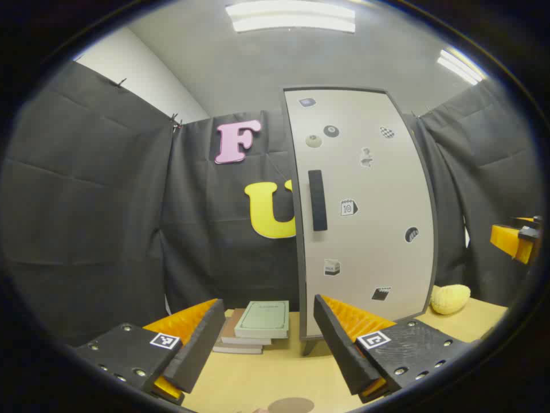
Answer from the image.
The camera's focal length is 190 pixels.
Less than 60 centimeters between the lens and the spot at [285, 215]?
No
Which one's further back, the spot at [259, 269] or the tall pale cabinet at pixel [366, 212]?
The spot at [259, 269]
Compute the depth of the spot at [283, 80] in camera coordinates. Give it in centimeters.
Around 189.8 centimeters
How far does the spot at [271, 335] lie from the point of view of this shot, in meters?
Around 0.465 meters
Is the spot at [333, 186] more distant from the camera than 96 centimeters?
No
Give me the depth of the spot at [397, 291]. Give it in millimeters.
Around 364 millimeters
